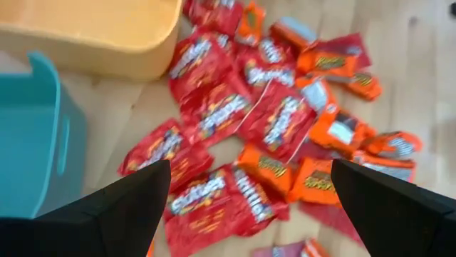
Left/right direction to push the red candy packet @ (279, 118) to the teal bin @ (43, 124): left.
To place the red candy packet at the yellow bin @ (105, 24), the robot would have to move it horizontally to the left in the image.
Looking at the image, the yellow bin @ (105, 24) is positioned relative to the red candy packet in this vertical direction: up.
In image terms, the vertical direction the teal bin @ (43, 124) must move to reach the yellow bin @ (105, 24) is up.
